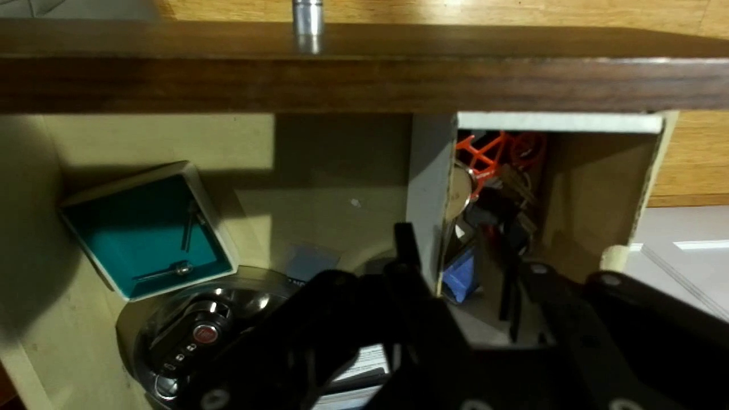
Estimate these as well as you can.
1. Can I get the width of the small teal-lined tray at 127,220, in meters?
0.07m
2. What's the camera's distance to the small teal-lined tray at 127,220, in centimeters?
24cm
